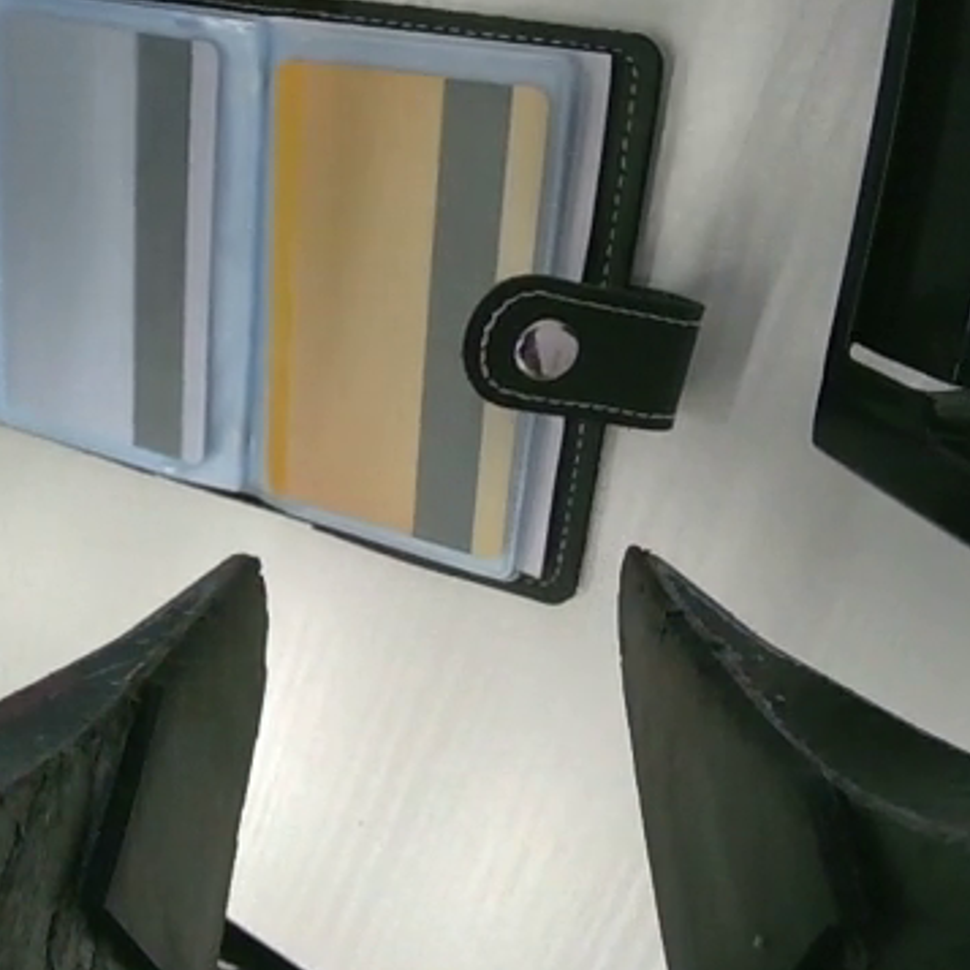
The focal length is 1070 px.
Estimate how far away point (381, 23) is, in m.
0.18
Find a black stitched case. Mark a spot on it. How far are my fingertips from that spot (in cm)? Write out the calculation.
Where the fingertips would meet: at (443, 577), depth ≈ 14.9 cm
Black stitched case: at (292, 248), depth ≈ 20.0 cm
Forward = object depth − fingertip depth = 20.0 − 14.9 = 5.1 cm
Right of the fingertips ≈ -3.0 cm
Down from the fingertips ≈ -5.5 cm
Straight-line distance = √(forward² + right² + down²) = √(5.1² + (-3.0)² + (-5.5)²) = 8.1 cm
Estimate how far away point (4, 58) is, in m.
0.22
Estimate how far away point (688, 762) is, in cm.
10.6
